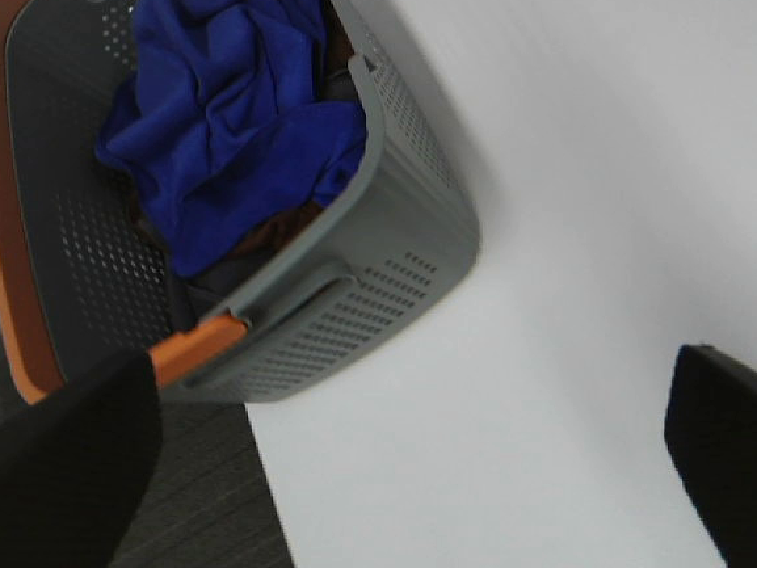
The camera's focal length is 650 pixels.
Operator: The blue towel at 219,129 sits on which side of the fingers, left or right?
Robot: left
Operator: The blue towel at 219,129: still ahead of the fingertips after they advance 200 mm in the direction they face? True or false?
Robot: true
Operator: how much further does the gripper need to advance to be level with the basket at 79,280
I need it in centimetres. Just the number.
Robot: 31.1
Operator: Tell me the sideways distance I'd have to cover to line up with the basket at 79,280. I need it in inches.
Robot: 8.9 to the left
